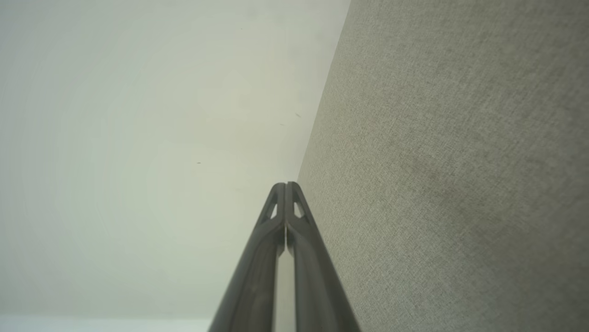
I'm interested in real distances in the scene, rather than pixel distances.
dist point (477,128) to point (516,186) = 0.041m
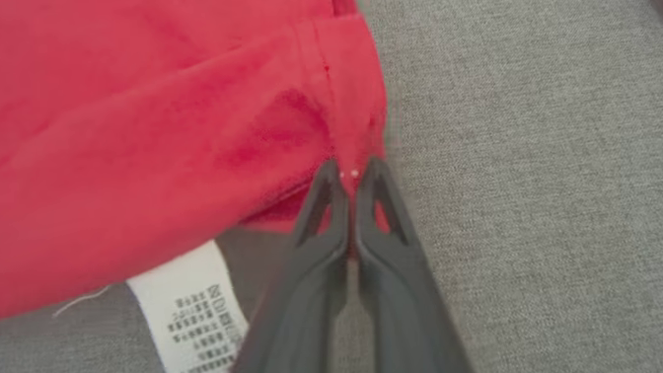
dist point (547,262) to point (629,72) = 0.090m
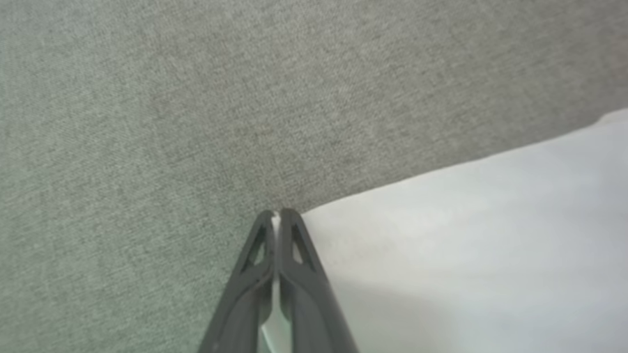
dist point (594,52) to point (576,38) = 0.007m
